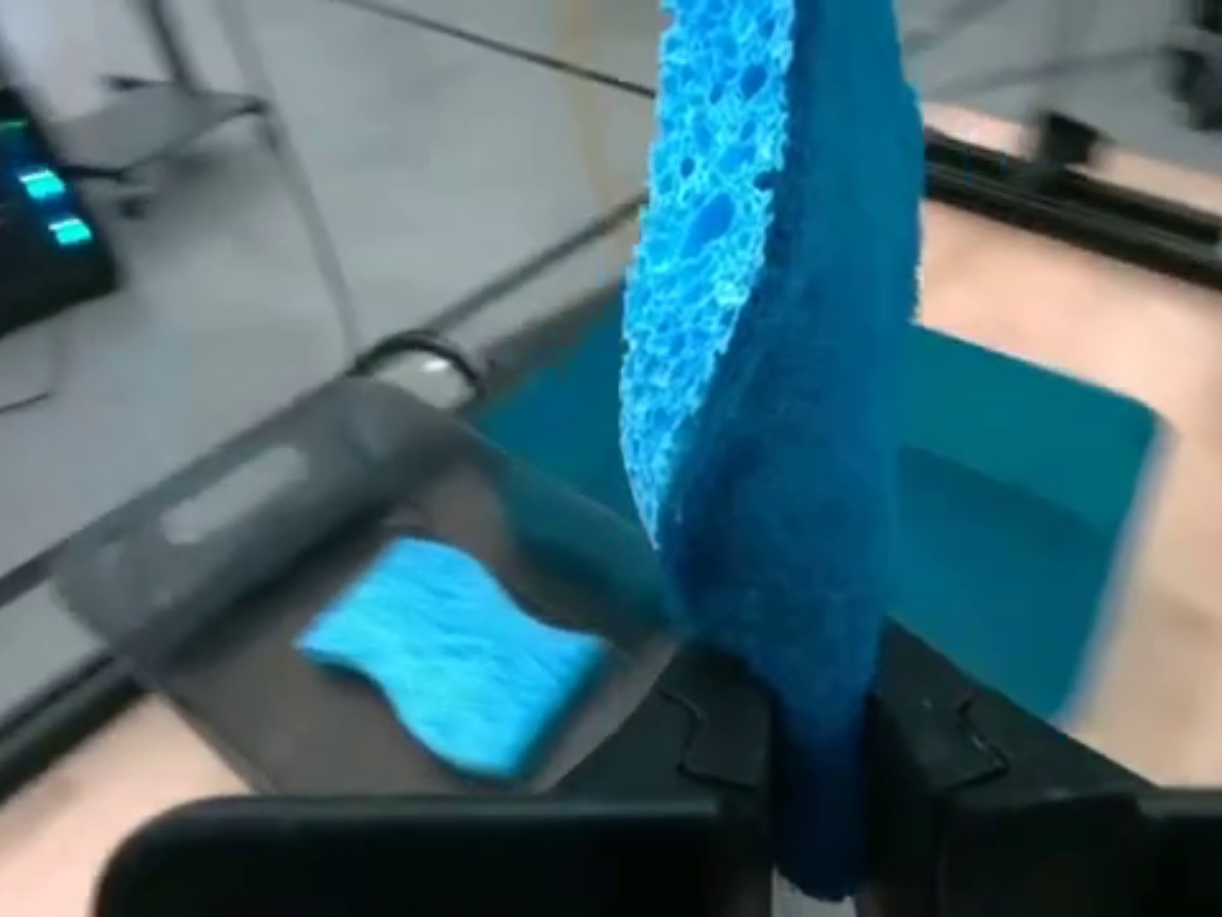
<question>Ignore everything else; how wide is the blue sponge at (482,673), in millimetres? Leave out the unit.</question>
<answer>63</answer>
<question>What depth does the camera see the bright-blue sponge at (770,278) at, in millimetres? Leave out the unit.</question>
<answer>77</answer>
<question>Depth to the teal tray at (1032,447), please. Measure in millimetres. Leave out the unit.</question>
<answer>399</answer>
